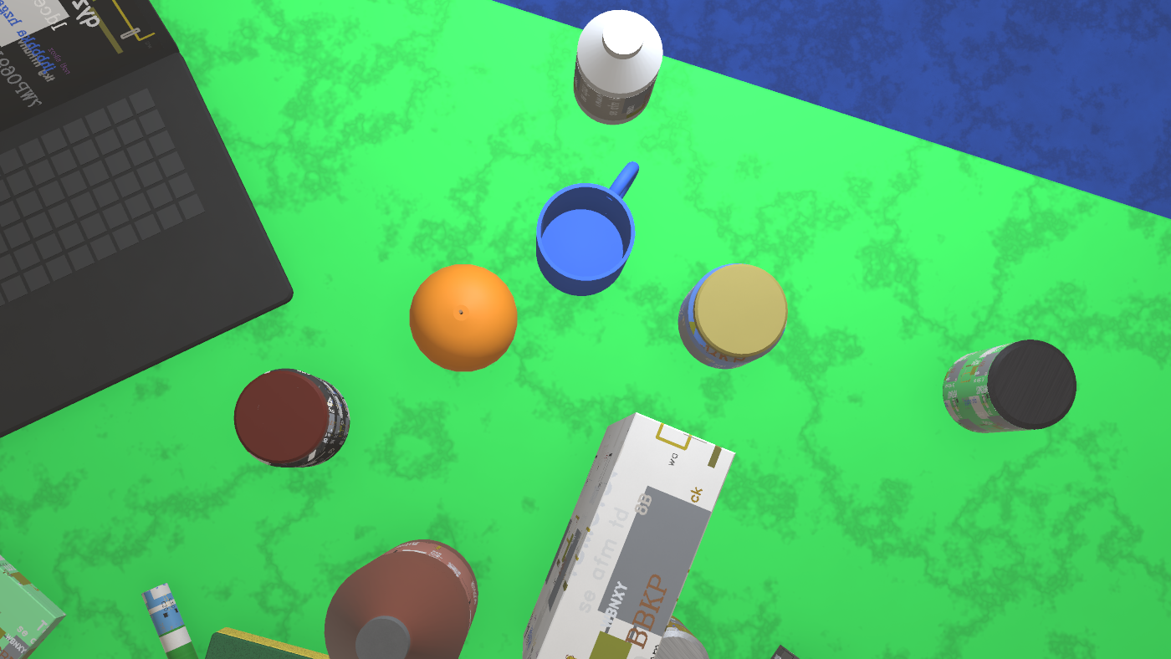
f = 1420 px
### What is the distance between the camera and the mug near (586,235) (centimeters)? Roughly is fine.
115 cm

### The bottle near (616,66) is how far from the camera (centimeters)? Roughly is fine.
105 cm

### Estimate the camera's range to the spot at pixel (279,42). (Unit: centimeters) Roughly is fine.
116 cm

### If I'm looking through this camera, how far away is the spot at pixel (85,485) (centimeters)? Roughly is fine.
112 cm

